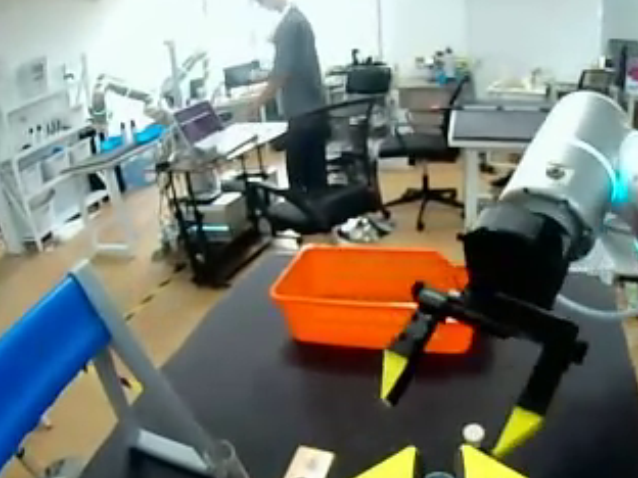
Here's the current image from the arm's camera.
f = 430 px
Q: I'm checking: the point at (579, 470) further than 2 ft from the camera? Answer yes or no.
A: no
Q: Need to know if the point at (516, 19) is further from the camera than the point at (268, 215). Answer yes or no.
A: yes
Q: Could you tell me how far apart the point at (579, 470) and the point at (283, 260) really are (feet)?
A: 2.2 ft
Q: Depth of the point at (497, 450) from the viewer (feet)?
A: 0.8 ft
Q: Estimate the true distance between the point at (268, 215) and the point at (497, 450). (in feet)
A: 5.8 ft
